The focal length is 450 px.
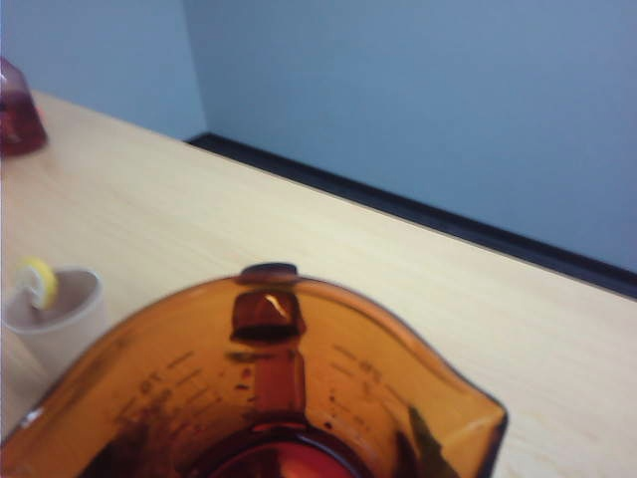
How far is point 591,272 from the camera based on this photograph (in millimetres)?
1688

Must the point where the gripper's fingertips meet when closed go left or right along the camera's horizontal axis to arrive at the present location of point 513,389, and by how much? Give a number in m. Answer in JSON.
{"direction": "right", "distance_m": 0.175}

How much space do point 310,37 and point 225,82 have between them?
0.693m

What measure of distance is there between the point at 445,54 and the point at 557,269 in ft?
2.950

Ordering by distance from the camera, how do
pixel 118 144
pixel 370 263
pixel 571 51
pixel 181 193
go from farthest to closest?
pixel 571 51 → pixel 118 144 → pixel 181 193 → pixel 370 263

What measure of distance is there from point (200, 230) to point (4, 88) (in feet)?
1.517

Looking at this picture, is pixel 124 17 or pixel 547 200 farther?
pixel 124 17

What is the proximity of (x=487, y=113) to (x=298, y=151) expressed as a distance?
1048 millimetres

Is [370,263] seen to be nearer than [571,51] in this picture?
Yes

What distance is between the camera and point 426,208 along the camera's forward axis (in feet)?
6.662

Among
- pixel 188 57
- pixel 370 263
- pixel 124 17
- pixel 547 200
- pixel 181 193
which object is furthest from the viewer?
pixel 188 57

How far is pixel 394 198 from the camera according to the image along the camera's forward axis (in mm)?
2116

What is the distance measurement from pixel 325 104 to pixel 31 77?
1.266 m

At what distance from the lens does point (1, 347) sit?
1.483 feet

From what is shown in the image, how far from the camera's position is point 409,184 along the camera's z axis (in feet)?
6.616

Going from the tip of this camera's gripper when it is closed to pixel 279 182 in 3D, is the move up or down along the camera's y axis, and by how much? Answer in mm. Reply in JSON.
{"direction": "up", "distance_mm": 124}

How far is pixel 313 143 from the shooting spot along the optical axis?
7.476 ft

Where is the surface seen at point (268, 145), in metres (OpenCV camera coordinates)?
(-0.311, -0.509, 2.515)

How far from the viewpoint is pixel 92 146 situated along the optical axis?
2.759 feet

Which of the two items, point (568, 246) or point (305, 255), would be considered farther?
point (568, 246)

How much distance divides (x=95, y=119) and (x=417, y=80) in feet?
3.921

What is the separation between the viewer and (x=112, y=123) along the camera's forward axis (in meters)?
0.928

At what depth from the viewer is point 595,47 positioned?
130.6cm

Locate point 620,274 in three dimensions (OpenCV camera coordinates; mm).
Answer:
(1057, 131, 1621)

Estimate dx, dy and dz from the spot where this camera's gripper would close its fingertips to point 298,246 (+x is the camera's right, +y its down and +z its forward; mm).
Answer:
(-25, -26, 484)

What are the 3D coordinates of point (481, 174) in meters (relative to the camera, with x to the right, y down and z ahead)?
(0.610, -0.244, 1.762)

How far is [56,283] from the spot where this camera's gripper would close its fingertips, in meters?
0.366
